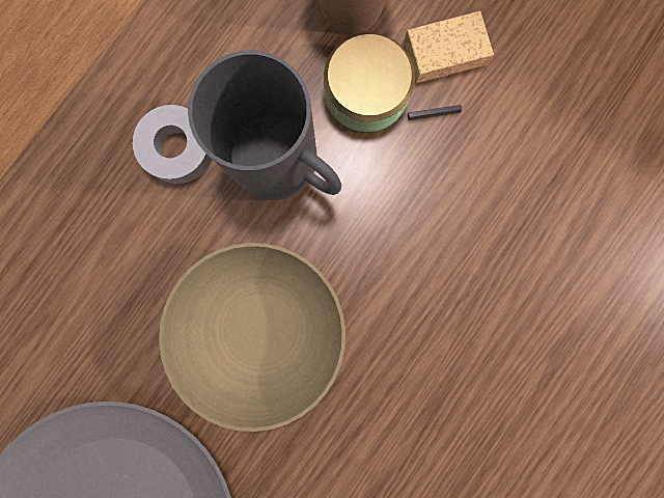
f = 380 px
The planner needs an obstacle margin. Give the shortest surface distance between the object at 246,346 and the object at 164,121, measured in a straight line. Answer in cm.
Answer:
8.6
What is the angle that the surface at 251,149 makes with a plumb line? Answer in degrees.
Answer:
90
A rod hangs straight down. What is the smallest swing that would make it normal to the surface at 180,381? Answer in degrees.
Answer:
64
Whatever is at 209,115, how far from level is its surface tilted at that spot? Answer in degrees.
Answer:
90
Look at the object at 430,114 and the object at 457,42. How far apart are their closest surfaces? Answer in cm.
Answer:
3.0
